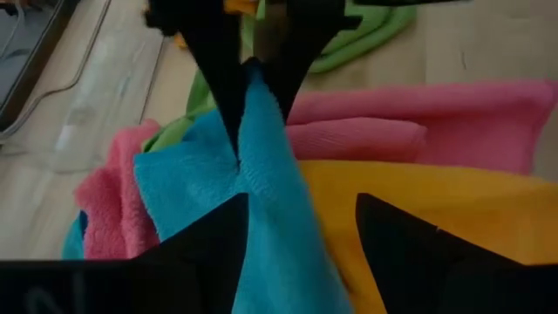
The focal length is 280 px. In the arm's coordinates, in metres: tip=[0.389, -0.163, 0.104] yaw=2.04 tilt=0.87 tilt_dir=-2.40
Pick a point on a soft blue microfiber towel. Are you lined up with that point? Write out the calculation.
Soft blue microfiber towel: at (282, 231)
Going straight down, the gripper lands at: (307, 208)
Offset right in the image ≈ -0.010 m
Offset up in the image ≈ -0.008 m
Image right, in the arm's axes = (cos(yaw), sin(yaw)) = (cos(2.04), sin(2.04)) = (-0.452, 0.892)
Image up, in the arm's axes = (-sin(yaw), cos(yaw)) = (-0.892, -0.452)
Move = offset right × image right + offset up × image up = -0.010 × (-0.452, 0.892) + (-0.008) × (-0.892, -0.452) = (0.012, -0.005) m
New position = tip + move = (0.389, -0.163) + (0.012, -0.005) = (0.401, -0.168) m
Length of the move = √(0.012² + (-0.005)²) = 0.013 m
Lined up (within 0.02 m)? 0.013 < 0.02, so yes
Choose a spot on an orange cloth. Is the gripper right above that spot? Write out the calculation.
Orange cloth: at (494, 208)
Going straight down, the gripper lands at: (307, 208)
Offset right in the image ≈ 0.089 m
Offset up in the image ≈ 0.013 m
Image right, in the arm's axes = (cos(yaw), sin(yaw)) = (cos(2.04), sin(2.04)) = (-0.452, 0.892)
Image up, in the arm's axes = (-sin(yaw), cos(yaw)) = (-0.892, -0.452)
Move = offset right × image right + offset up × image up = 0.089 × (-0.452, 0.892) + 0.013 × (-0.892, -0.452) = (-0.052, 0.074) m
New position = tip + move = (0.389, -0.163) + (-0.052, 0.074) = (0.337, -0.089) m
Length of the move = √((-0.052)² + 0.074²) = 0.090 m
Lined up (within 0.02 m)? 0.090 ≥ 0.02, so no
